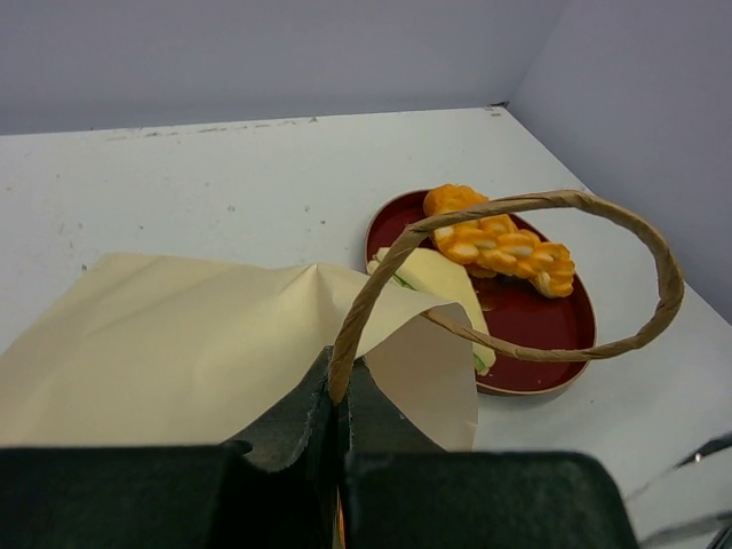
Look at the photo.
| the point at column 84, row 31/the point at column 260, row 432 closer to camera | point at column 260, row 432 |
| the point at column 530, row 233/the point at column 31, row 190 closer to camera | point at column 31, row 190 |
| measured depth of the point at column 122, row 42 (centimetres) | 50.1 |
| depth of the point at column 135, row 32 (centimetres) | 49.9 |
